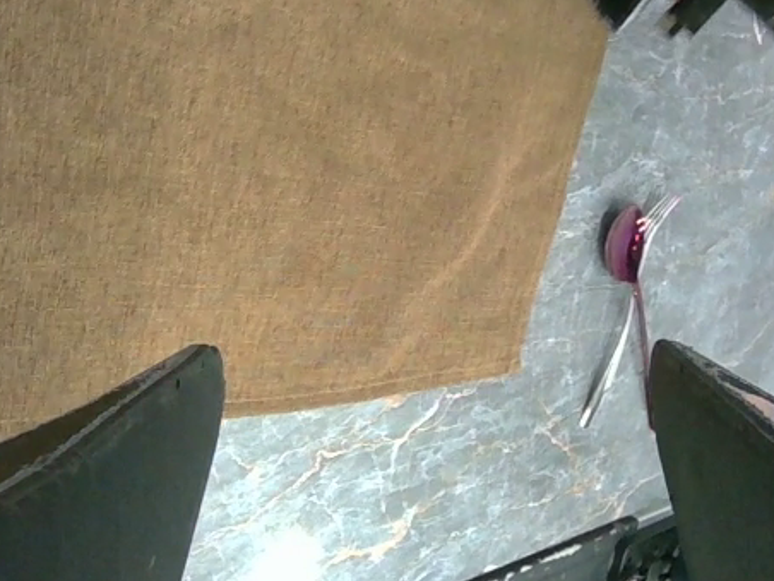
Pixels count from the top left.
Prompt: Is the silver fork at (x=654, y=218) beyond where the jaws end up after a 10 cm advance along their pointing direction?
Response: yes

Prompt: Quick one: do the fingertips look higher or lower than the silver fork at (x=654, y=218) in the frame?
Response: lower

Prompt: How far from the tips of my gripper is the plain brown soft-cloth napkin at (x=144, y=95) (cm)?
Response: 16.2 cm

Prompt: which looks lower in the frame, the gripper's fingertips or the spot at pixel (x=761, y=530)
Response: the spot at pixel (x=761, y=530)

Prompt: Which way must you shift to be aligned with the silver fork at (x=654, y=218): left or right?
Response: right

